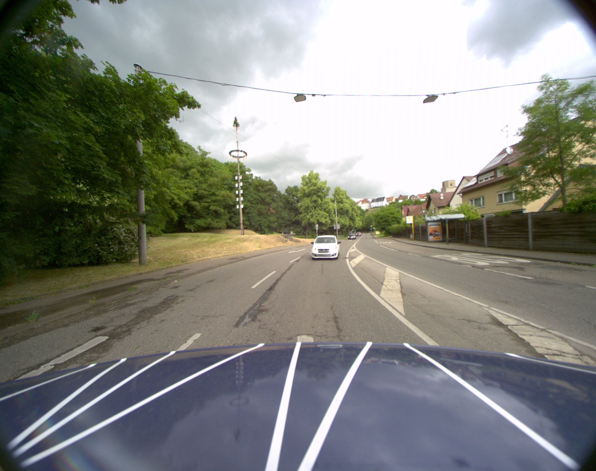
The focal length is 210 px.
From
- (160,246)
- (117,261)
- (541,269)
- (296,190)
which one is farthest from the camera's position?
(296,190)

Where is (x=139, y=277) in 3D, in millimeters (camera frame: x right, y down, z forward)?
(-6591, 1629, 8630)

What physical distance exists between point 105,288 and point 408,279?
10.4 meters

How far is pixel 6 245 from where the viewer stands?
5499 millimetres

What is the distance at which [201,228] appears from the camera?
38.0 metres

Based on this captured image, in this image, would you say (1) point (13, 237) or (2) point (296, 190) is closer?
(1) point (13, 237)

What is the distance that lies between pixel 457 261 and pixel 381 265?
13.9ft

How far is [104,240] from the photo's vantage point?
996 cm

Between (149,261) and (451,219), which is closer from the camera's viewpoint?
(149,261)

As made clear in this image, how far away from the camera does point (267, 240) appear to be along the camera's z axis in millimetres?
26799

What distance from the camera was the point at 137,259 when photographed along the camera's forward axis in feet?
34.9

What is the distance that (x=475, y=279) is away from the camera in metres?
7.12

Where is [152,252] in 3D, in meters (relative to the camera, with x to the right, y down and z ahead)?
(-10.49, 1.03, 15.00)

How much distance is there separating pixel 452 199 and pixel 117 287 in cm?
5257

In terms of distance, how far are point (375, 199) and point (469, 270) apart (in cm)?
2996

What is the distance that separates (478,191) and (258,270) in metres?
32.3

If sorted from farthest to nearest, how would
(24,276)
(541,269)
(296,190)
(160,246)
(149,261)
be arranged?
(296,190)
(160,246)
(149,261)
(541,269)
(24,276)

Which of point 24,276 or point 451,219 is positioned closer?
point 24,276

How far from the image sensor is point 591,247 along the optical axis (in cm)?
882

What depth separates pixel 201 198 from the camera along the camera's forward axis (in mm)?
40201

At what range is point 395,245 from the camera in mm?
24623

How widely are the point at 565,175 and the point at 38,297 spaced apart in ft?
73.6

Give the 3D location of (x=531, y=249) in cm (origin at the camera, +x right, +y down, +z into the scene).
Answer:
(1256, 63, 1131)
